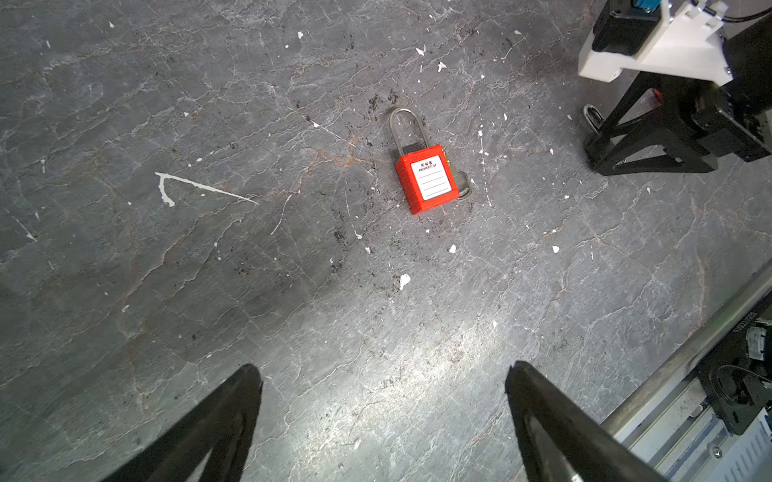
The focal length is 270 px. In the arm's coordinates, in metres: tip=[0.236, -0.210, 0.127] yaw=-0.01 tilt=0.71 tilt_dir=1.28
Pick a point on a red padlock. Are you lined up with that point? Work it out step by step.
Red padlock: pixel (424, 173)
Going straight down, the gripper lands at: (345, 334)
Gap right in the picture ≈ 0.058 m
Gap up in the picture ≈ 0.118 m
Picture right, in the arm's axes = (cos(yaw), sin(yaw)) = (cos(-0.01), sin(-0.01)) = (1.000, -0.010)
Picture up, in the arm's axes = (-sin(yaw), cos(yaw)) = (0.010, 1.000)
Move = gap right × picture right + gap up × picture up = 0.058 × (1.000, -0.010) + 0.118 × (0.010, 1.000) = (0.059, 0.117) m
Goal = tip + move = (0.236, -0.210) + (0.059, 0.117) = (0.295, -0.093) m
Length of the move = √(0.059² + 0.117²) = 0.131 m
Lined up (within 0.02 m)? 0.131 ≥ 0.02, so no
